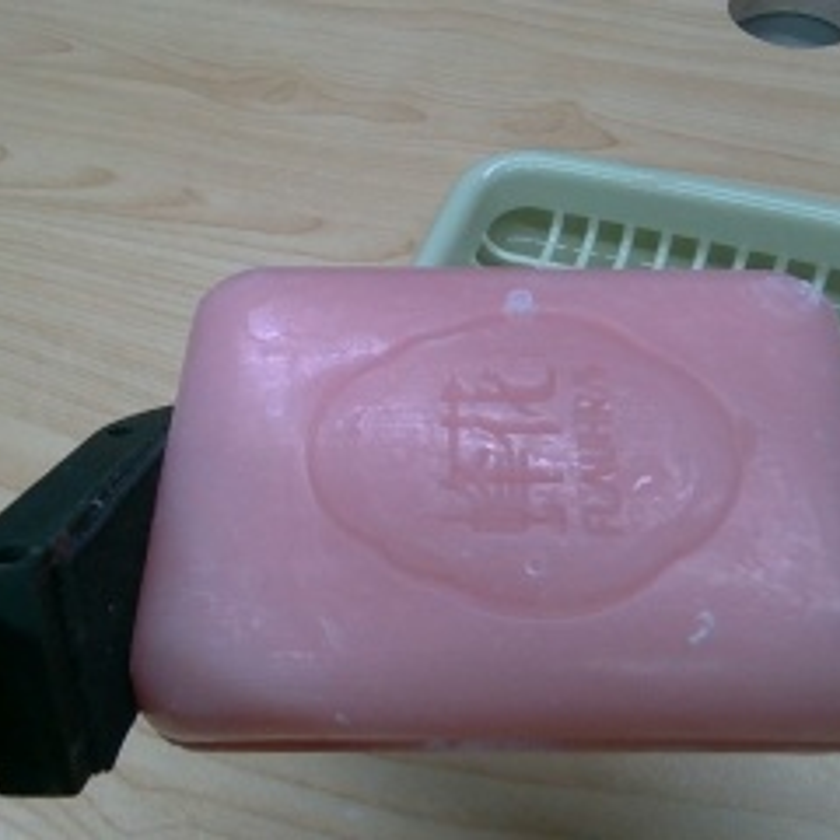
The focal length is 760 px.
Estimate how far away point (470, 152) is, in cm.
25.6
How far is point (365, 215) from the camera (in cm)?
24.5
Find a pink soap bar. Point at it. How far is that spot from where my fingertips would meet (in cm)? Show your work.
Where the fingertips would meet: at (507, 463), depth ≈ 11.2 cm
Pink soap bar: at (526, 530), depth ≈ 7.1 cm
Forward = object depth - fingertip depth = 7.1 - 11.2 = -4.1 cm
Right of the fingertips ≈ -0.1 cm
Down from the fingertips ≈ 0.4 cm
Straight-line distance = √(forward² + right² + down²) = √((-4.1)² + (-0.1)² + 0.4²) = 4.1 cm
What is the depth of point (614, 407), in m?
0.076
